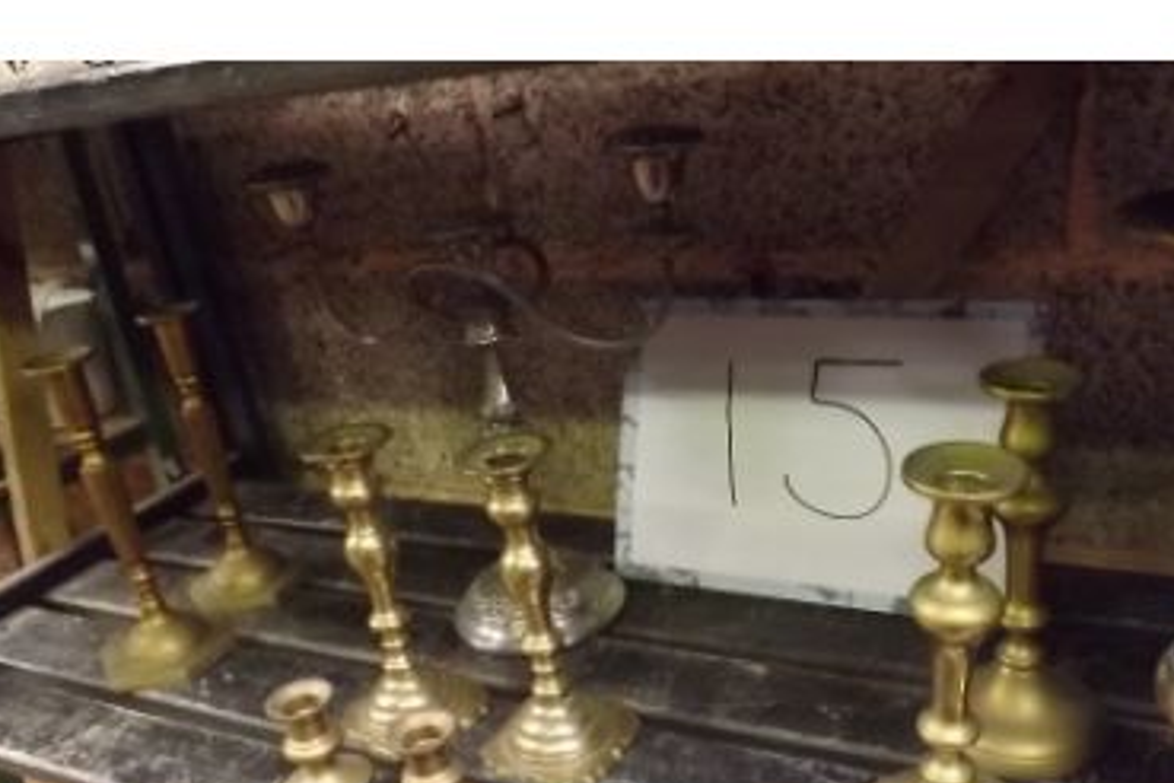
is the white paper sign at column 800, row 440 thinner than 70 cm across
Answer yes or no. yes
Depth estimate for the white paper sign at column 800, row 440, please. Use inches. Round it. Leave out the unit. 40
